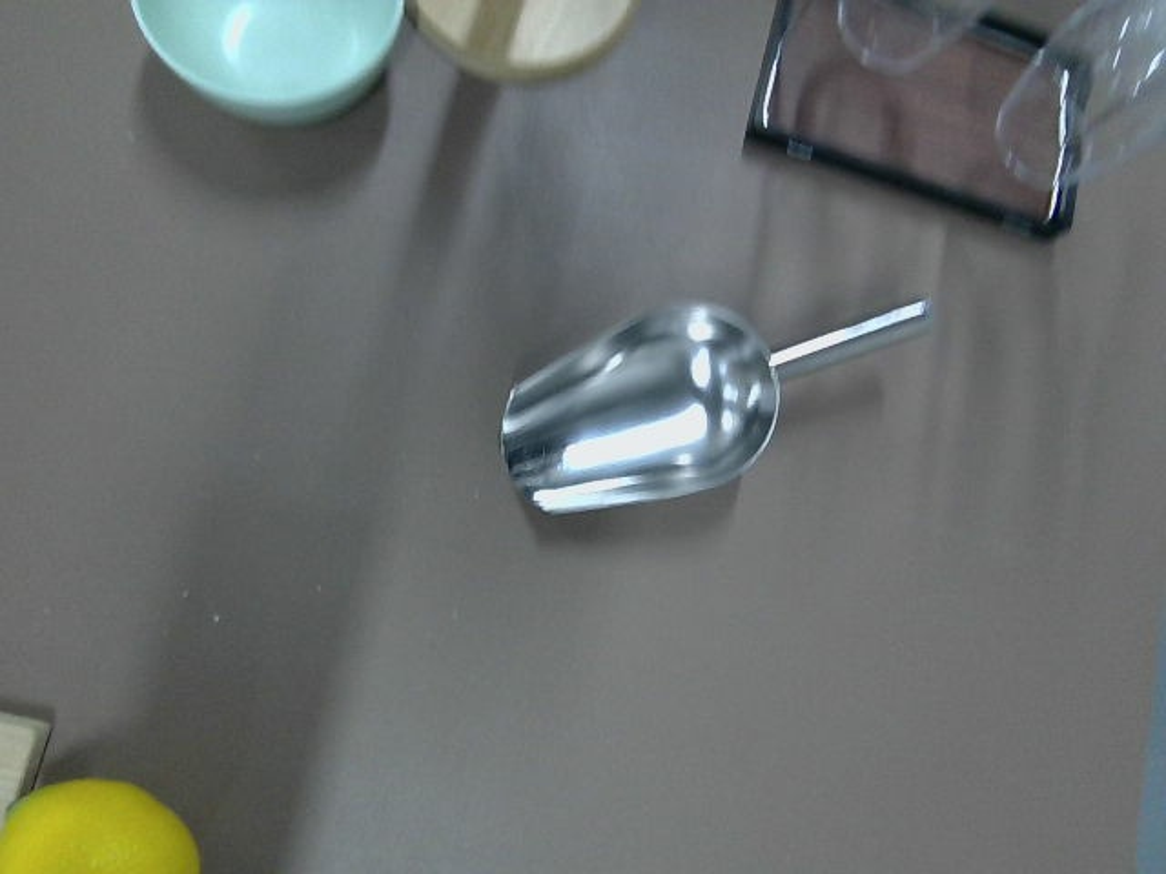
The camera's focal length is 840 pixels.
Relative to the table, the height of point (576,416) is 1 in.
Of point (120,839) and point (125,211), point (125,211) is lower.
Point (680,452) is 1 in above the table.
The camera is 18 in above the table.
